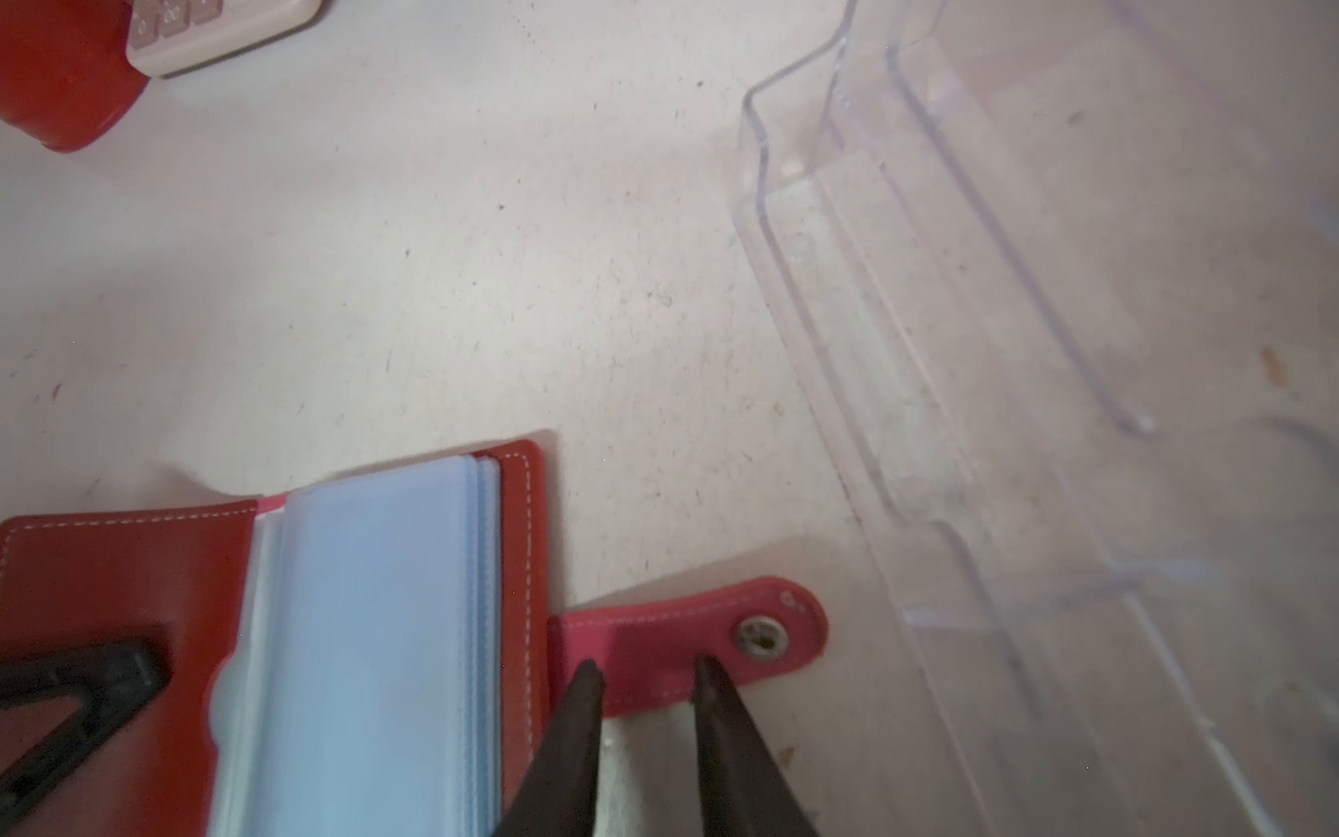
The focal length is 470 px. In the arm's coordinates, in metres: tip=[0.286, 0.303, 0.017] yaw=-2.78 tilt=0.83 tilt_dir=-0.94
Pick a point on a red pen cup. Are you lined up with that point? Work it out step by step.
Red pen cup: at (100, 88)
Spot straight below the gripper: (654, 681)
Gap right in the picture ≈ -0.288 m
Gap up in the picture ≈ 0.242 m
Picture right, in the arm's axes = (cos(yaw), sin(yaw)) = (cos(-2.78), sin(-2.78)) = (-0.935, -0.354)
Picture up, in the arm's axes = (-sin(yaw), cos(yaw)) = (0.354, -0.935)
Move = gap right × picture right + gap up × picture up = -0.288 × (-0.935, -0.354) + 0.242 × (0.354, -0.935) = (0.355, -0.124) m
Target = tip + move = (0.286, 0.303) + (0.355, -0.124) = (0.641, 0.179) m
Length of the move = √(0.355² + (-0.124)²) = 0.376 m
Lined up (within 0.02 m)? 0.376 ≥ 0.02, so no
